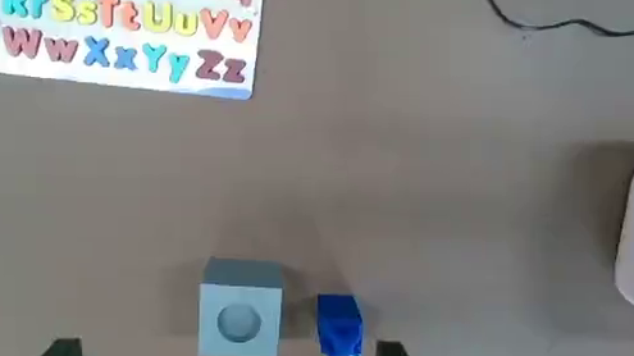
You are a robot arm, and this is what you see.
the blue toy @ 340,328 separation from fingertips: 0.43 m
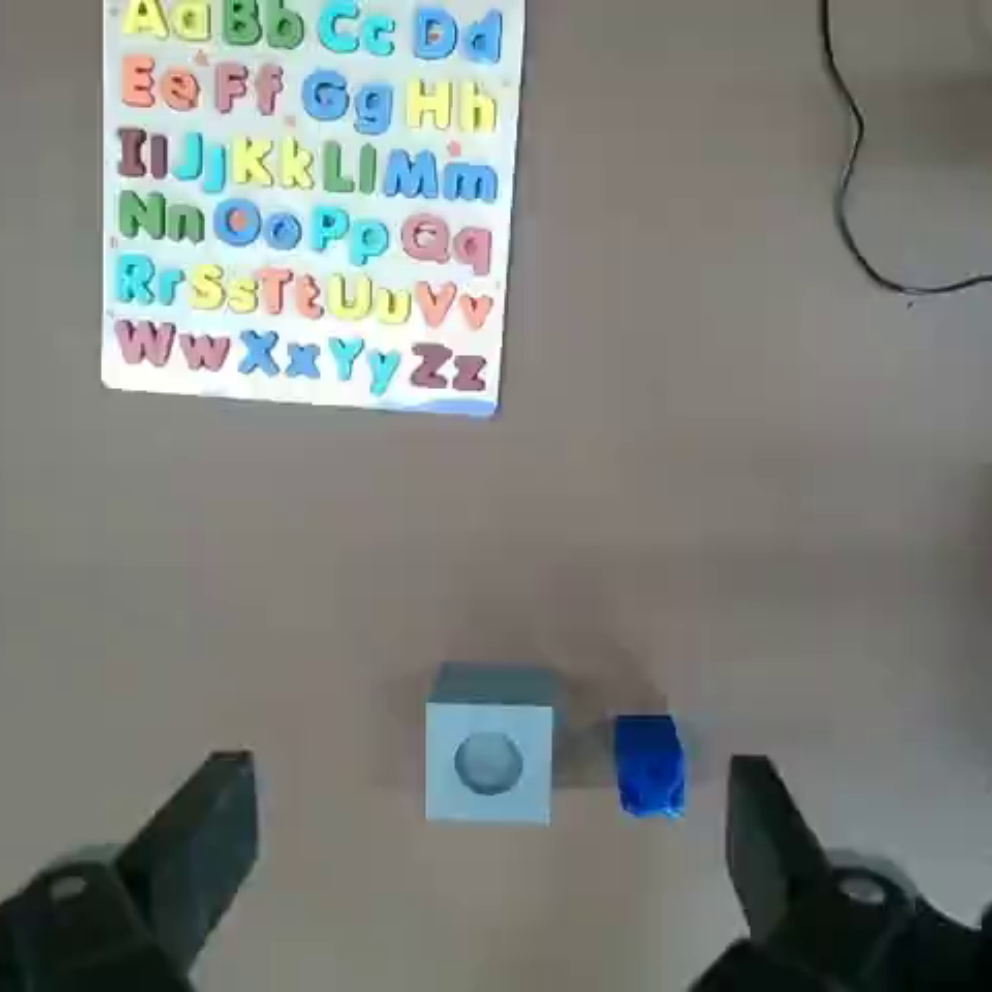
the grey cube-shaped block @ 486,711 separation from fingertips: 0.42 m
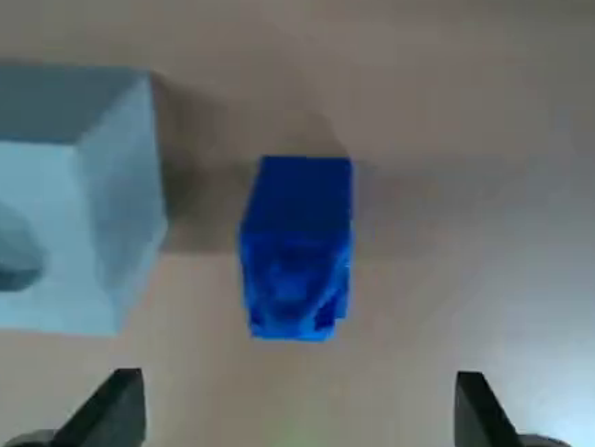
the blue toy @ 296,233 separation from fingertips: 0.07 m
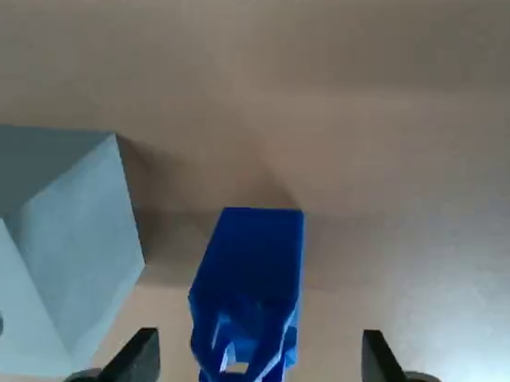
the grey cube-shaped block @ 63,259 separation from fingertips: 0.09 m
